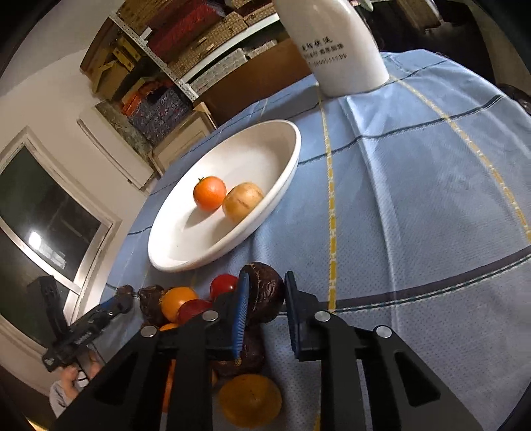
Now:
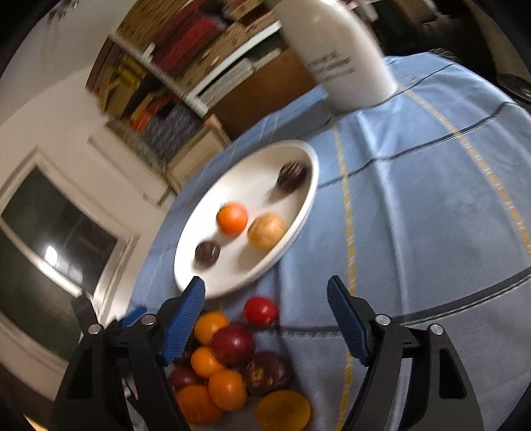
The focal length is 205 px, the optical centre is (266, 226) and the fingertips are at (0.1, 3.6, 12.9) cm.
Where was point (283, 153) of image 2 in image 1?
[267, 130]
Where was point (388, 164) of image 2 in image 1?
[375, 142]
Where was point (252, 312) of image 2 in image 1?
[218, 287]
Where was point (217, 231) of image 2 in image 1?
[195, 207]
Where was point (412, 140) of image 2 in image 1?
[401, 122]
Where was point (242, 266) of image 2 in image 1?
[216, 239]
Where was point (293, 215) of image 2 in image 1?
[272, 188]
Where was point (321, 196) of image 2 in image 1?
[303, 170]
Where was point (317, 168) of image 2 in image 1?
[299, 144]
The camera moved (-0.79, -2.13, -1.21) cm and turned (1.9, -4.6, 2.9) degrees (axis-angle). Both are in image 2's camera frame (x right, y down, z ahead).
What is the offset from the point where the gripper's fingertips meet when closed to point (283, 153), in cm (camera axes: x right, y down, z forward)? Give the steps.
Match in image 1: (267, 130)
Lens distortion: too large to triangulate
Depth by eye ≈ 29.5 cm
Right of the camera ≈ 2.6 cm
Down from the camera ≈ -10.9 cm
From the fingertips = (right, down, depth) − fingertips = (2.6, -10.9, 29.5) − (0.1, 3.6, 12.9) = (2.5, -14.5, 16.6) cm
Is that point where the fingertips would close? no
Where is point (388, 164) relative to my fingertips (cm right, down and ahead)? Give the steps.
Match in image 1: (375, 142)
Lens distortion: too large to triangulate
Depth by eye ≈ 18.4 cm
Right of the camera ≈ 12.9 cm
Down from the camera ≈ -6.5 cm
From the fingertips = (right, down, depth) − fingertips = (12.9, -6.5, 18.4) − (0.1, 3.6, 12.9) = (12.8, -10.1, 5.5) cm
Is that point where the fingertips would close? no
